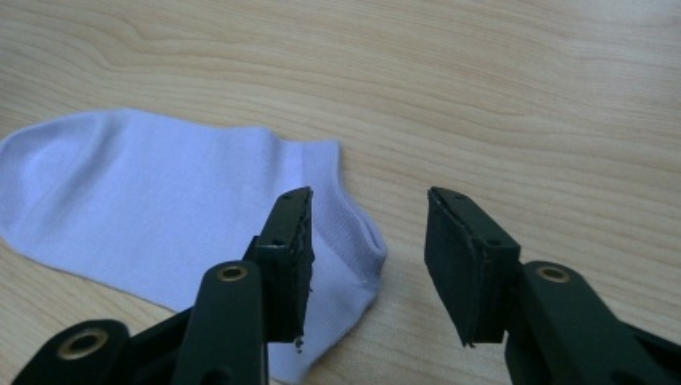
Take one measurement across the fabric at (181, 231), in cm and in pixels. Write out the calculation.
True size ≈ 8.2 cm
Edge pixels: (148, 299), (232, 129)
Apparent size = sqrt((232 - 148)^2 + (299 - 129)^2) = 190 px
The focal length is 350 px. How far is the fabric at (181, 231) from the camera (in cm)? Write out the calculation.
Distance = focal length * true size / apparent size = 350 * 8.2 / 190 = 15.1 cm
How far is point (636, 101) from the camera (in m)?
0.16
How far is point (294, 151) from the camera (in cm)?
15.7
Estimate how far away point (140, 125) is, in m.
0.17
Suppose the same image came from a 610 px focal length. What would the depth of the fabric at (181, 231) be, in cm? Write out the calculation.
Distance = focal length * true size / apparent size = 610 * 8.2 / 190 = 26.3 cm
